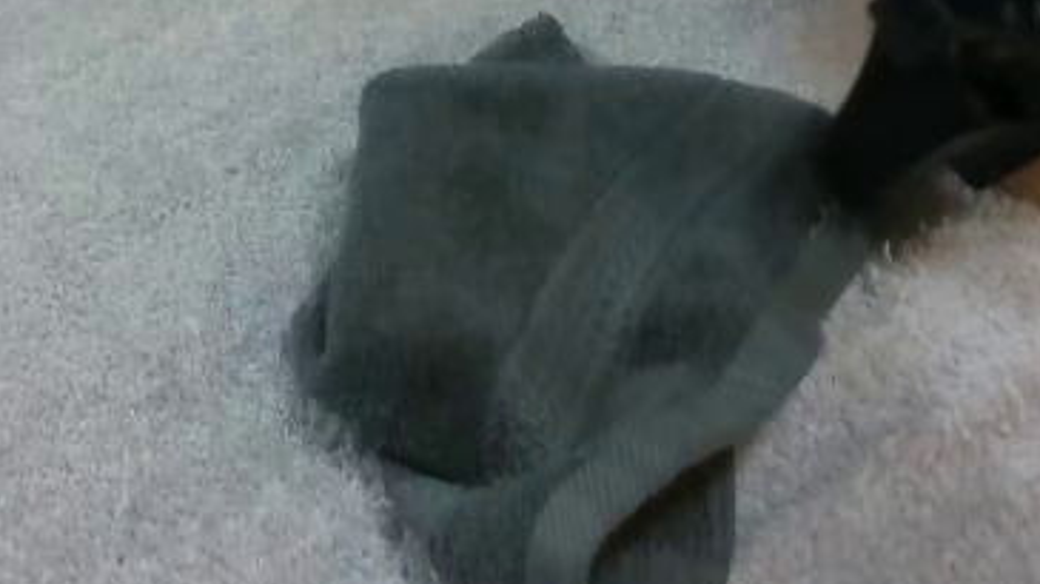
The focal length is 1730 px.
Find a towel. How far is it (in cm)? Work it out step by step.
Pixel: (594, 260)
Edges: (329, 274), (734, 450)
Apparent size = sqrt((734 - 329)**2 + (450 - 274)**2) = 442 px
Physical size ~ 10.9 cm
Distance from the camera = focal length * physical size / apparent size = 1730 * 10.9 / 442 = 42.7 cm
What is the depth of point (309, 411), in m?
0.42
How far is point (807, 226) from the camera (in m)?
0.46
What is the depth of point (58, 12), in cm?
49.3
